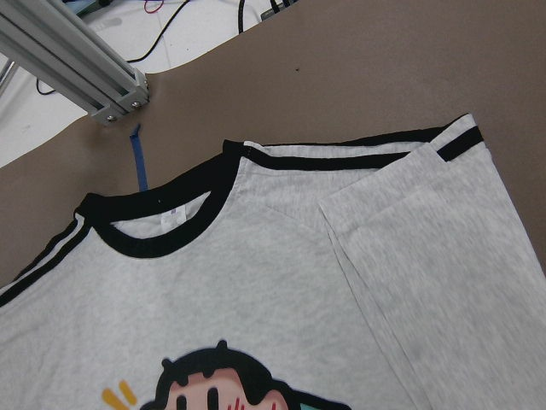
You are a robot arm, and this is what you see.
distance camera the surface at (446, 45) -> Approximately 33.3 cm
Pick the farther one: the surface at (364, 169) or the surface at (27, 288). -> The surface at (27, 288)
Report the depth value at the surface at (93, 214). -> Approximately 40.1 cm
camera to the surface at (482, 337) longer than camera to the surface at (186, 260)? Return a boolean. -> False
Depth reading at the surface at (128, 259)? -> Approximately 37.3 cm
